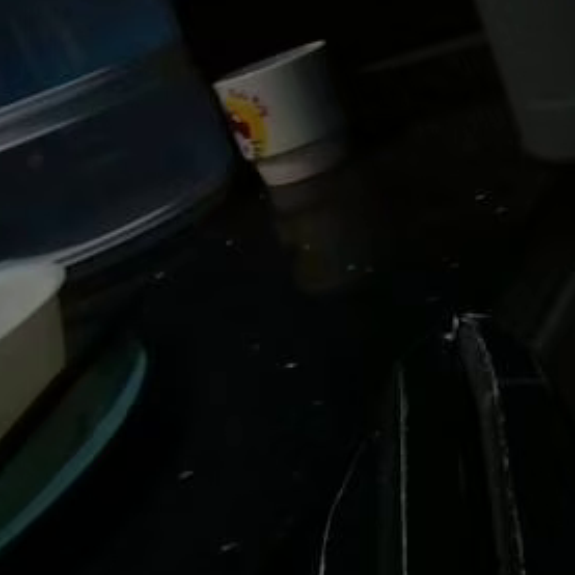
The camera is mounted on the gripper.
the small cup distance from viewpoint = 57 cm.
the small cup grasp width = 8 cm.
